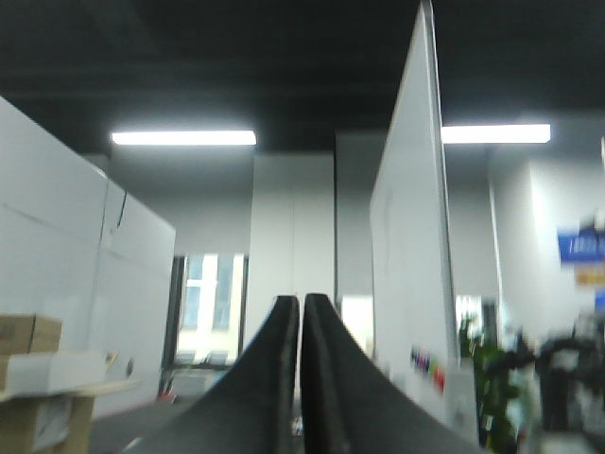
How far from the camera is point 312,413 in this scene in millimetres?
80

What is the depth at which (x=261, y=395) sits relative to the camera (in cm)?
7.0

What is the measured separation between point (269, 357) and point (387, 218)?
1.838 metres

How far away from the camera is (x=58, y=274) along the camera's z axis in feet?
7.213

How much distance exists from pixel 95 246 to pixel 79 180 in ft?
1.181

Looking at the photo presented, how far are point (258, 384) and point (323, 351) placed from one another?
1.6 cm

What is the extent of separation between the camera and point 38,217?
6.830ft

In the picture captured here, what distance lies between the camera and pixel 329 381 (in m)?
0.075

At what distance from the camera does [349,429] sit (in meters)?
0.061

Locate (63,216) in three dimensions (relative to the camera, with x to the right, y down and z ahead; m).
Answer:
(-1.136, 0.023, 2.259)

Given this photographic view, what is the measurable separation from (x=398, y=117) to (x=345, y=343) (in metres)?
1.495

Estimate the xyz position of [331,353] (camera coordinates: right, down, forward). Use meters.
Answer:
(0.005, 0.025, 0.083)

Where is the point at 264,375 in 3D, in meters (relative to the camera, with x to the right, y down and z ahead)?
(-0.006, 0.027, 0.076)

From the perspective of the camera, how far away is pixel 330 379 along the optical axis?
0.075 meters

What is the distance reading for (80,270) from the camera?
2.372 meters

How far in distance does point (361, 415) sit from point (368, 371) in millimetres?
14

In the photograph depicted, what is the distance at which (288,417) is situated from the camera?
0.067m

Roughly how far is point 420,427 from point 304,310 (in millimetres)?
47
